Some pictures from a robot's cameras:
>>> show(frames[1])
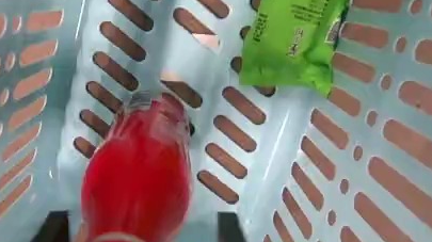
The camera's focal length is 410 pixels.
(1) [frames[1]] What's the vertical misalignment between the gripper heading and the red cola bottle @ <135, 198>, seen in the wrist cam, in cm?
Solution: 1.1 centimeters up.
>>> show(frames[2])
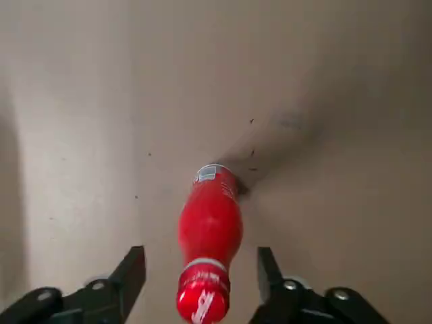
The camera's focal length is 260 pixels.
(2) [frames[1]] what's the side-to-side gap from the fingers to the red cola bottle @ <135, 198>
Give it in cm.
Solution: 0.3 centimeters left.
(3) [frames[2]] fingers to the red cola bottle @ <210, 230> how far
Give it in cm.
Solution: About 1.9 centimeters.
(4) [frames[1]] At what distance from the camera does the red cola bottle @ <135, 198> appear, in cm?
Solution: About 15.4 centimeters.
